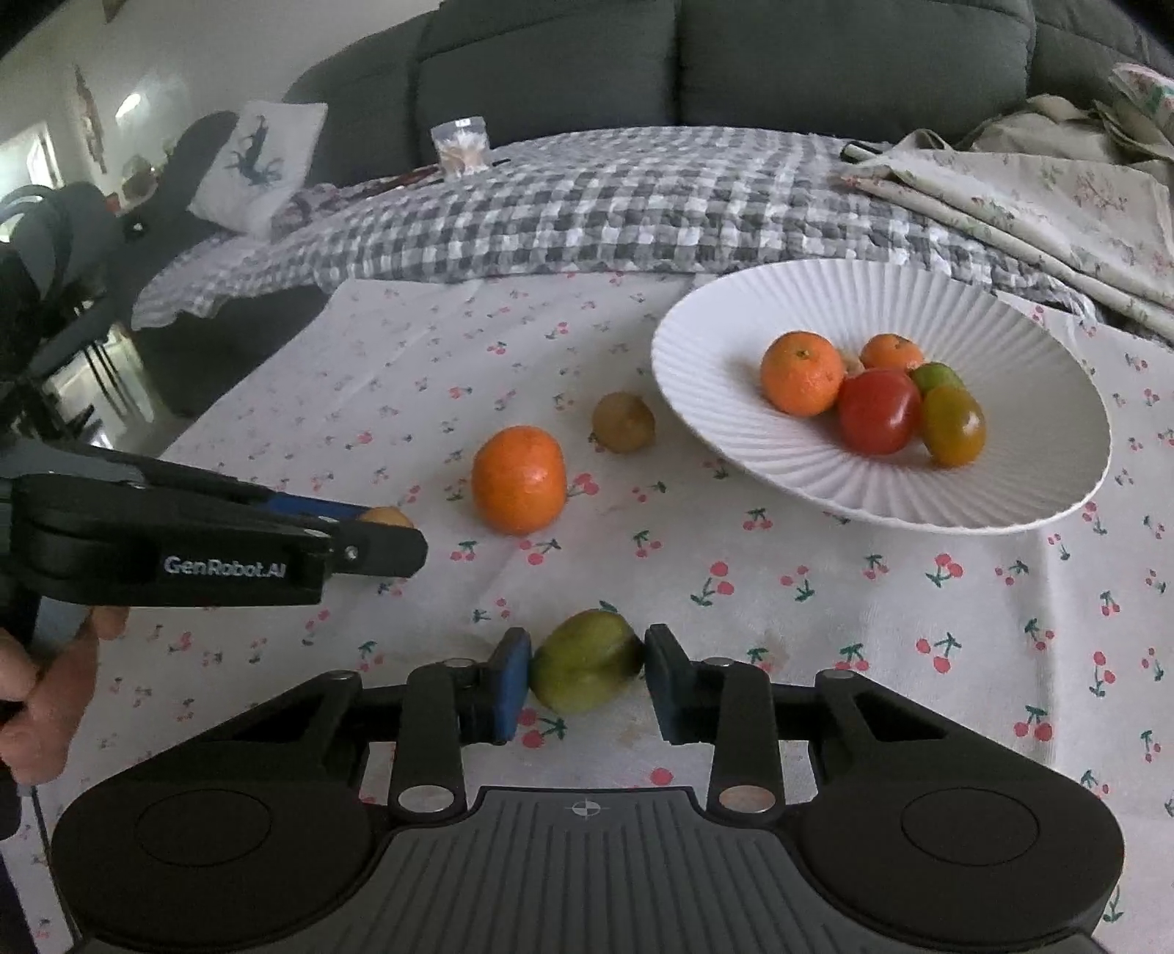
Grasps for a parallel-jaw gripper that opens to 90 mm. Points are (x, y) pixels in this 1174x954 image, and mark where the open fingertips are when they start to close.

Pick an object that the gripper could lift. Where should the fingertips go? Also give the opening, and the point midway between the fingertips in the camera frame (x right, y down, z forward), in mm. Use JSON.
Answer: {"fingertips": [[452, 495], [613, 495]], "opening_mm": 71, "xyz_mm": [-25, -5, 225]}

